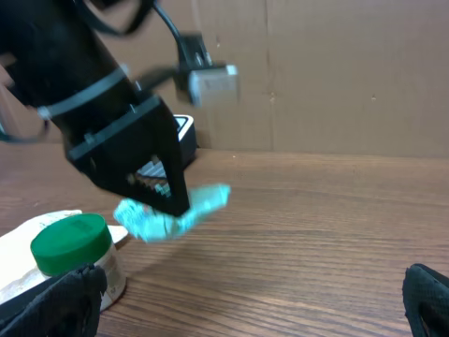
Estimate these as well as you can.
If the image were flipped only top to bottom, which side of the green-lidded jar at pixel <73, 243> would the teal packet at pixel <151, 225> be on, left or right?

right

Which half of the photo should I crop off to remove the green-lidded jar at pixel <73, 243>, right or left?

left

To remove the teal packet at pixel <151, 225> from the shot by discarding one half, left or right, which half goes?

left

